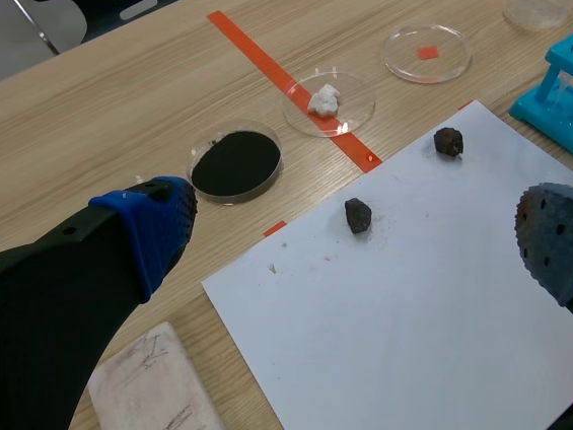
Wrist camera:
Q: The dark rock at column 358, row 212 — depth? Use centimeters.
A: 30.8 centimeters from the camera.
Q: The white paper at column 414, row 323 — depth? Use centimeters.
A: 27.6 centimeters from the camera.
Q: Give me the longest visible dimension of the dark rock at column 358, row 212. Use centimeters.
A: 2.7 centimeters, roughly.
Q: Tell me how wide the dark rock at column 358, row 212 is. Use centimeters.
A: Maybe 1.9 centimeters.
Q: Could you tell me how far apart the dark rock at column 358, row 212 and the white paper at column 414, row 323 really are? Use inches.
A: The distance is about 3.5 inches.
